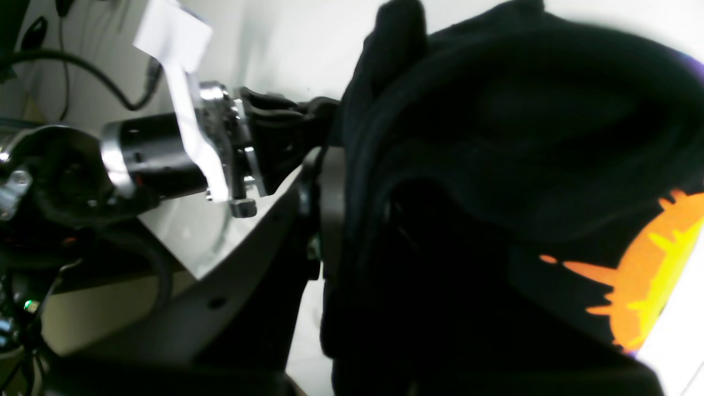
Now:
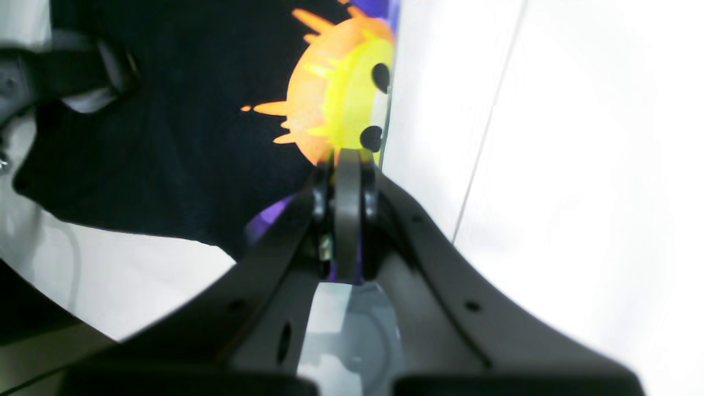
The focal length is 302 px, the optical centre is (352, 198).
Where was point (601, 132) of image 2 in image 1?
out of view
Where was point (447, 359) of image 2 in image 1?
on the gripper
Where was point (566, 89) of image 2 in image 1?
out of view
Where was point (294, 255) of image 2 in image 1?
on the gripper
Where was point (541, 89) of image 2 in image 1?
out of view
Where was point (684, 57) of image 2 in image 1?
out of view
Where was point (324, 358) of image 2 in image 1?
out of view
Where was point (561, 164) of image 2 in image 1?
out of view
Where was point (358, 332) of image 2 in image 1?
out of view
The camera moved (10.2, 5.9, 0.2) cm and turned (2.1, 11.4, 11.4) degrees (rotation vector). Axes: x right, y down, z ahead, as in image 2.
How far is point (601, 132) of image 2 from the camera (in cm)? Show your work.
Match in image 1: out of view, so can't triangulate
Depth ≈ 15.6 cm
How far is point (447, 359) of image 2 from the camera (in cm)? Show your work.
Match in image 1: it moves with the camera, so can't triangulate
Depth ≈ 5.7 cm
